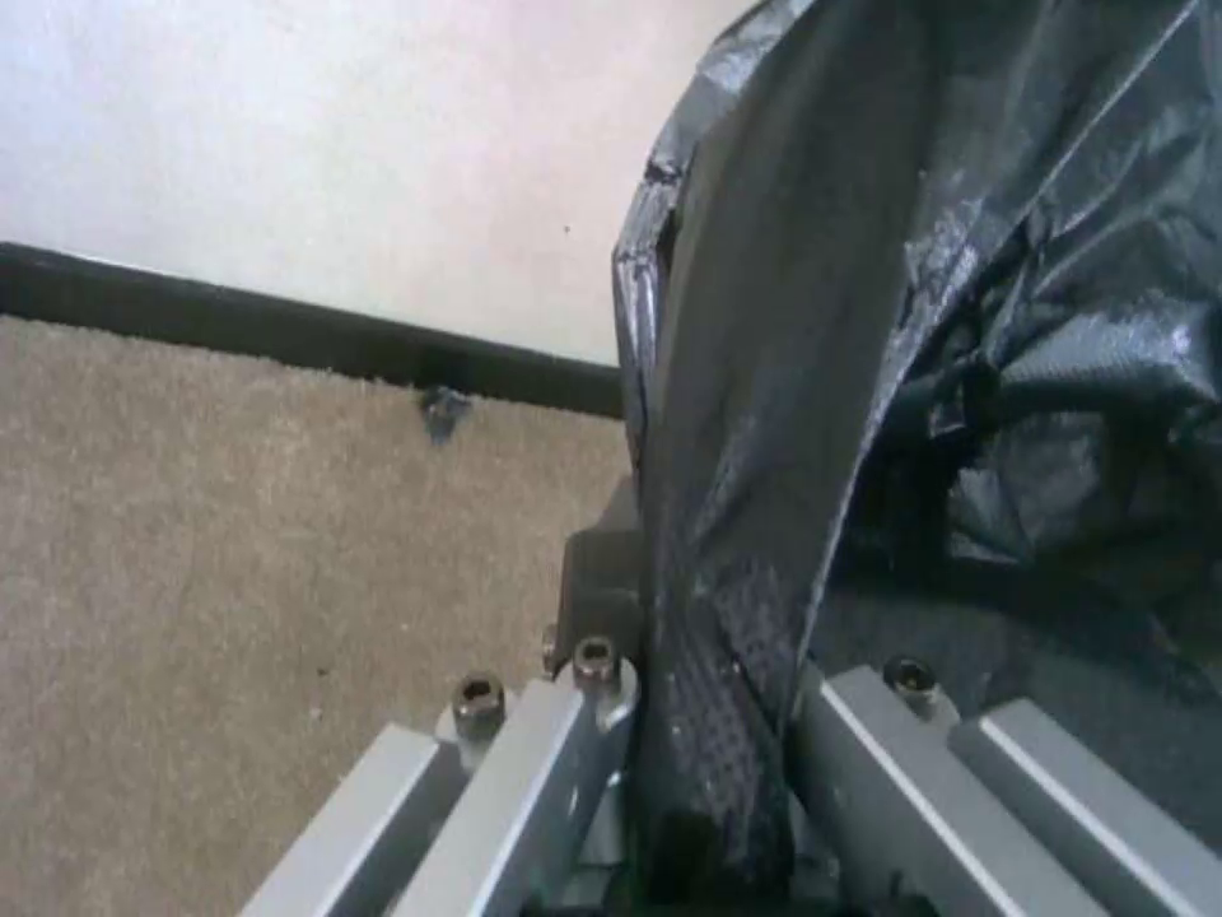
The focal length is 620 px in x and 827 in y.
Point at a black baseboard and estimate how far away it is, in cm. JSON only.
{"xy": [45, 284], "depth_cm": 44.4}
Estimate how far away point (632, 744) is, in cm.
9.7
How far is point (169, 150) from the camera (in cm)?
38.5
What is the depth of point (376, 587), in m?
0.492
